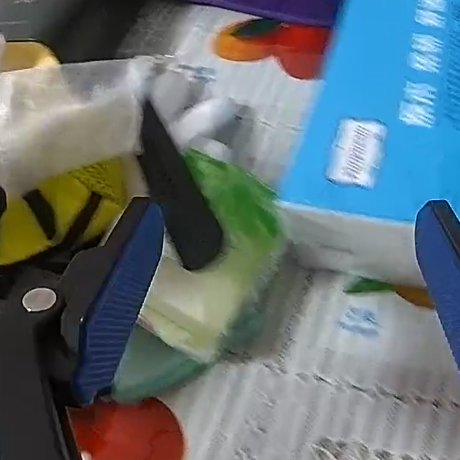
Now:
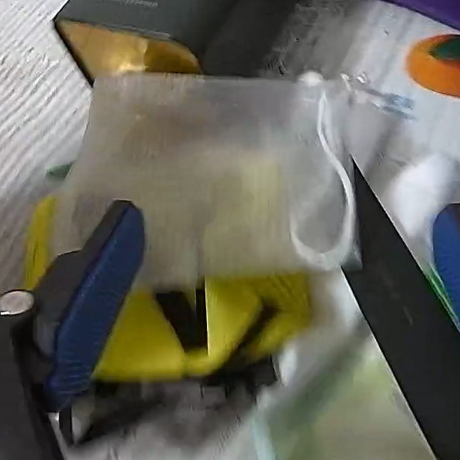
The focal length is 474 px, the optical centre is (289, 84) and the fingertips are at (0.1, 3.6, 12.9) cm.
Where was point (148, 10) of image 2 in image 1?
[21, 26]
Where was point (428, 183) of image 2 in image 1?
[206, 112]
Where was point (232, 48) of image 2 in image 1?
[80, 50]
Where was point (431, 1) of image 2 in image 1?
out of view
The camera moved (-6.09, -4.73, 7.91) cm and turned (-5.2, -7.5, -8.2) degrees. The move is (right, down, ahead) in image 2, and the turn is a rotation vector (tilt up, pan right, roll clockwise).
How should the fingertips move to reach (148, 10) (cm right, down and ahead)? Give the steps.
Match in image 1: (21, 26)
Lens distortion: too large to triangulate
Depth ≈ 17.9 cm
Right of the camera ≈ -5.5 cm
Down from the camera ≈ -2.9 cm
From the fingertips = (right, down, depth) − fingertips = (-5.5, -2.9, 17.9) − (0.1, 3.6, 12.9) = (-5.6, -6.5, 5.0) cm
Between the fingers? no
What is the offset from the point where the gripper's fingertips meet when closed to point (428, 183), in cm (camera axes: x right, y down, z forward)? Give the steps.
Match in image 1: (206, 112)
Lens distortion: small
Without the rotation = (206, 112) rotated by (5.2, 7.5, 8.2) degrees = (269, 61)
Parallax in x = 269 − 428 = -159 px
Pixels from centre = 269 − 289 = -20 px
Depth = (focal length × move right − pixels from centre × move ahead) / parallax = (474 × (-6.09) − (-20) × 7.91) / (-159) = (-2886.66 − (-158.2)) / (-159) = -2728.46 / (-159) = 17.2 cm
Right of the camera ≈ 5.3 cm
Down from the camera ≈ 3.8 cm
From the fingertips = (right, down, depth) − fingertips = (5.3, 3.8, 17.2) − (0.1, 3.6, 12.9) = (5.2, 0.2, 4.3) cm
Between the fingers? no
